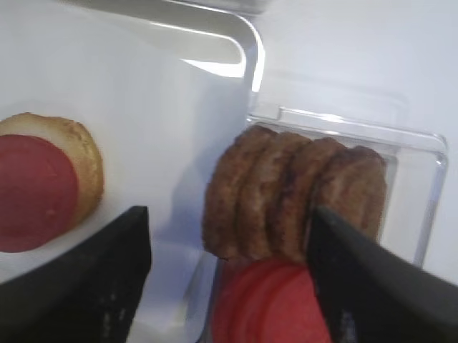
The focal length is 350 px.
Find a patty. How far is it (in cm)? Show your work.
Pixel: (237, 160)
Opposite edges: (212, 253), (253, 126)
Size in the image = √((253 − 212)² + (253 − 126)²) = 133 px
Physical size ≈ 7.9 cm
Depth = focal length × physical size ÷ size in the image = 350 × 7.9 ÷ 133 = 20.8 cm
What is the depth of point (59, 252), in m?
0.275
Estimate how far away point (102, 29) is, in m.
0.265
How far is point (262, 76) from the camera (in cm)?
27.2
